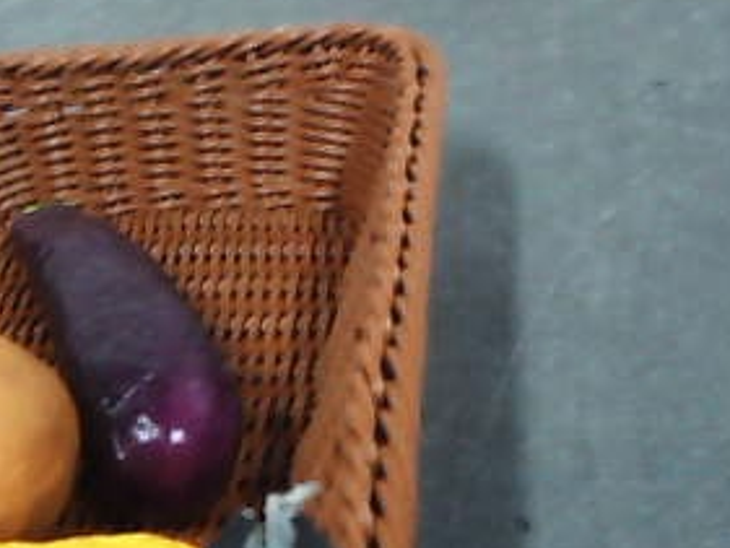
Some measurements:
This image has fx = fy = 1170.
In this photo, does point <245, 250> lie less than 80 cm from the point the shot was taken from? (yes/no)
yes
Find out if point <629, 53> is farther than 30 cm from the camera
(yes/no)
yes
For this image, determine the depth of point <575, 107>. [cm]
47.1 cm
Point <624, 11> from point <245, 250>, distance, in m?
0.247 m
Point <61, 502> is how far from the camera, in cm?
25.6 cm
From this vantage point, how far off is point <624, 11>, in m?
0.543 m
